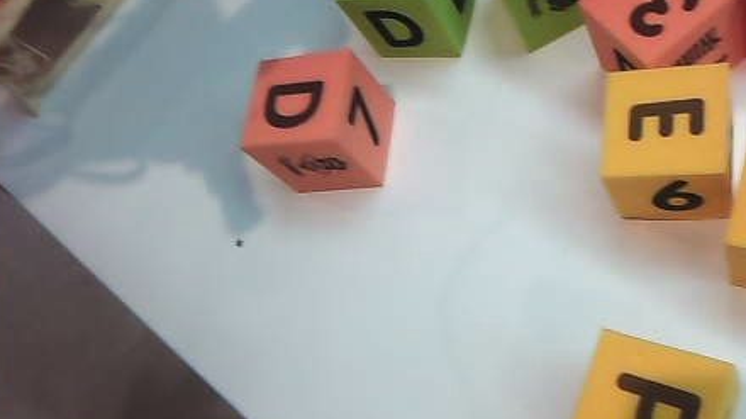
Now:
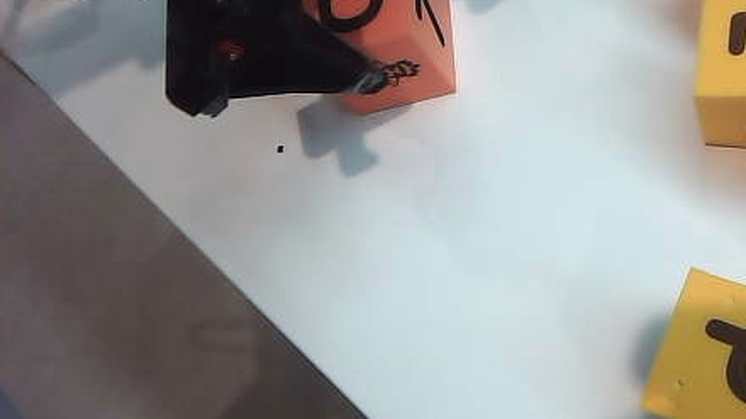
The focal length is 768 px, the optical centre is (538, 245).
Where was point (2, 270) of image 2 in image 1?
out of view
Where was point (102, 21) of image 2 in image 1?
[75, 131]
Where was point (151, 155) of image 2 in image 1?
[119, 252]
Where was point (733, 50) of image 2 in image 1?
[632, 136]
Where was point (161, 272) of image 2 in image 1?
[133, 370]
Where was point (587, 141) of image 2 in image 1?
[518, 220]
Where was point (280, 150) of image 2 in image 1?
[239, 244]
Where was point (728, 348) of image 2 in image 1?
[636, 398]
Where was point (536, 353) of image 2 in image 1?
[477, 417]
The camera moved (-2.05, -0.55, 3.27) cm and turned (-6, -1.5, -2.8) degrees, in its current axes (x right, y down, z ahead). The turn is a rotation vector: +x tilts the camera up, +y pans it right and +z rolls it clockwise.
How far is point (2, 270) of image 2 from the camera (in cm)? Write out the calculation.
Same point in image 1: out of view, so can't triangulate
Depth ~ 143.9 cm
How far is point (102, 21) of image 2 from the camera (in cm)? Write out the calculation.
Same point in image 1: (75, 131)
Lens distortion: small
With the camera's turn undone = (75, 131) rotated by (6, 1.5, 2.8) degrees = (100, 27)
Parallax in y = 27 - 21 = 6 px, too small to triangulate
Depth ~ 44.6 cm
